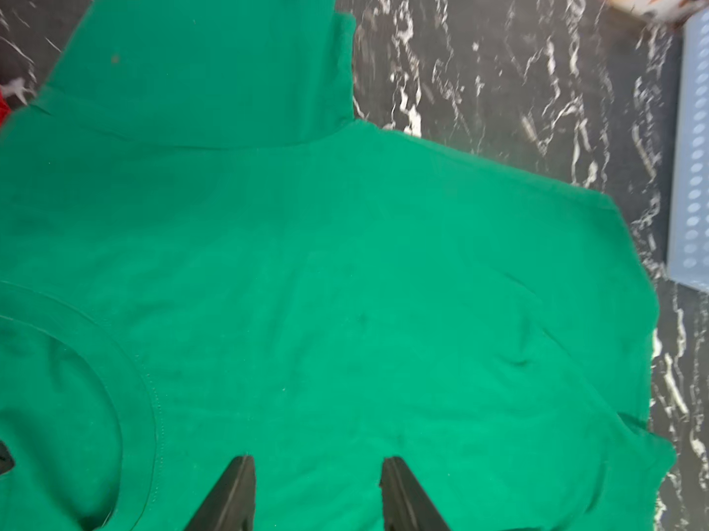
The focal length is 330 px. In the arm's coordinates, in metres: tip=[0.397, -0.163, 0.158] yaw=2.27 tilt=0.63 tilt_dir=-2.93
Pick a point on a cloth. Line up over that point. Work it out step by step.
Cloth: at (234, 273)
Spot straight below the gripper: (255, 382)
Error right in the image ≈ -0.015 m
Error up in the image ≈ 0.070 m
Image right, in the arm's axes = (cos(yaw), sin(yaw)) = (cos(2.27), sin(2.27)) = (-0.644, 0.765)
Image up, in the arm's axes = (-sin(yaw), cos(yaw)) = (-0.765, -0.644)
Move = error right × image right + error up × image up = -0.015 × (-0.644, 0.765) + 0.070 × (-0.765, -0.644) = (-0.044, -0.057) m
Target = tip + move = (0.397, -0.163) + (-0.044, -0.057) = (0.353, -0.220) m
Length of the move = √((-0.044)² + (-0.057)²) = 0.072 m
Lined up to begin with (within 0.02 m)? 0.072 ≥ 0.02, so no
